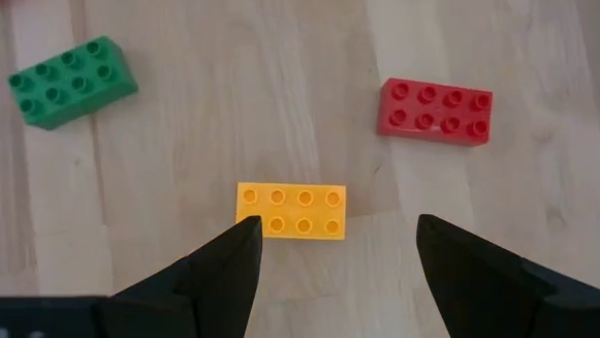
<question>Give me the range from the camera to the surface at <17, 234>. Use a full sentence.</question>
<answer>The surface at <17, 234> has a depth from the camera of 21.1 centimeters.</answer>
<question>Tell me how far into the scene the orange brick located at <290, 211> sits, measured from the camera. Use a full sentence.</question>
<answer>From the lens, the orange brick located at <290, 211> is about 19.0 centimeters away.</answer>
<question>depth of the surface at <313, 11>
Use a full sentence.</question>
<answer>The photo places the surface at <313, 11> at a depth of 22.1 centimeters.</answer>
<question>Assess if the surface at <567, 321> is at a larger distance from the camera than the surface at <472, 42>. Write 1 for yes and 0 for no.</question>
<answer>0</answer>
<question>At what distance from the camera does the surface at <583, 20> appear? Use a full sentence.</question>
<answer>The surface at <583, 20> is at a depth of 22.1 centimeters.</answer>
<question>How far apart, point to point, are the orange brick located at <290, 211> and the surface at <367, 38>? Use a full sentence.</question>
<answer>The distance of the orange brick located at <290, 211> from the surface at <367, 38> is about 12.4 centimeters.</answer>
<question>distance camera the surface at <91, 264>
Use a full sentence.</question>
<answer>From the lens, the surface at <91, 264> is about 20.9 centimeters away.</answer>
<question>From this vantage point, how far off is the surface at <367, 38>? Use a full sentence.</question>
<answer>The surface at <367, 38> appears at a camera distance of 21.9 centimeters.</answer>
